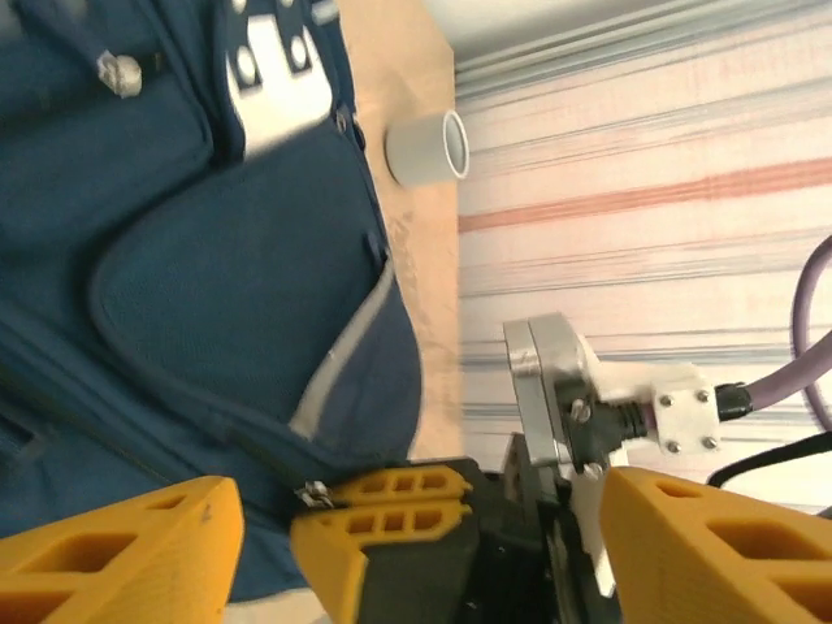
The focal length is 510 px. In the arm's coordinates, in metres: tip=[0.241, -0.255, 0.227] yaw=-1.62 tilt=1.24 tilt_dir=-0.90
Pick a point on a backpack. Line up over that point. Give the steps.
Backpack: pixel (139, 120)
Going straight down, the gripper lands at: (45, 472)
Error right in the image ≈ 0.019 m
Error up in the image ≈ 0.124 m
Image right, in the arm's axes = (cos(yaw), sin(yaw)) = (cos(-1.62), sin(-1.62)) = (-0.049, -0.999)
Image up, in the arm's axes = (-sin(yaw), cos(yaw)) = (0.999, -0.049)
Move = error right × image right + error up × image up = 0.019 × (-0.049, -0.999) + 0.124 × (0.999, -0.049) = (0.123, -0.025) m
Goal = tip + move = (0.241, -0.255) + (0.123, -0.025) = (0.364, -0.280) m
Distance to move = √(0.123² + (-0.025)²) = 0.126 m
Lined up to begin with (within 0.02 m)? 0.126 ≥ 0.02, so no
